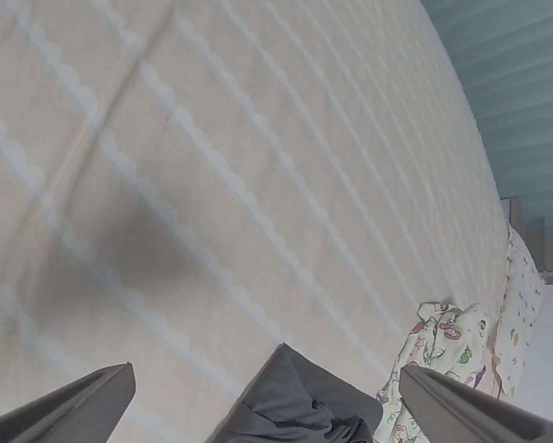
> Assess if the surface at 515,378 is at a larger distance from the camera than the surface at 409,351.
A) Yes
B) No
A
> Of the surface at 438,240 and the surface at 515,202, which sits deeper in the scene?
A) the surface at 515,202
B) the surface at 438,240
A
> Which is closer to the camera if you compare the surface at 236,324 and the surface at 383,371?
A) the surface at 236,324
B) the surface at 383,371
A
